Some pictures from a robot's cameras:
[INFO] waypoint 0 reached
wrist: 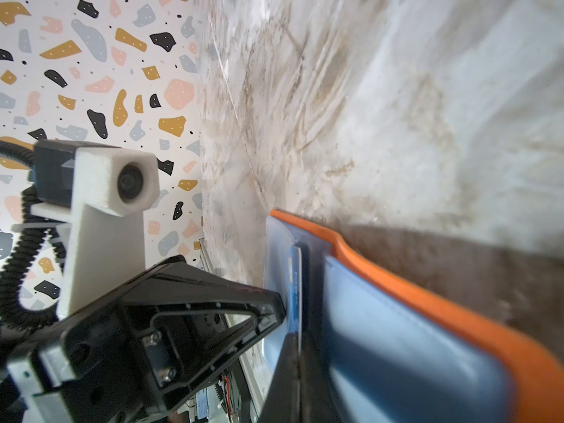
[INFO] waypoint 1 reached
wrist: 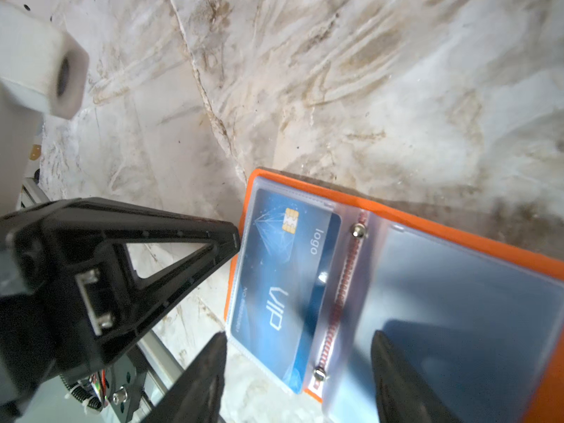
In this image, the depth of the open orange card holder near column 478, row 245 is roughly 8 cm.
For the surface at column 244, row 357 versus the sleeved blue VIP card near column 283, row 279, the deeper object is the surface at column 244, row 357.
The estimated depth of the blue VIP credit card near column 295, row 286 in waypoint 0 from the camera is 11 cm.
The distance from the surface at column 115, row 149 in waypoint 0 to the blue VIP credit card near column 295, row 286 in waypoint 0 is 11 cm.
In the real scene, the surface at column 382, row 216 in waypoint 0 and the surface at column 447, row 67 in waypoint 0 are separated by 4 cm, point to point.
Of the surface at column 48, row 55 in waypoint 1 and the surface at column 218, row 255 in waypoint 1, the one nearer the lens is the surface at column 48, row 55 in waypoint 1.
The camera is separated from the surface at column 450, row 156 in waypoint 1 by 9 cm.
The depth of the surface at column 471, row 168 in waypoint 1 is 9 cm.
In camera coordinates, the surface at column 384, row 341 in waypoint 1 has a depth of 8 cm.
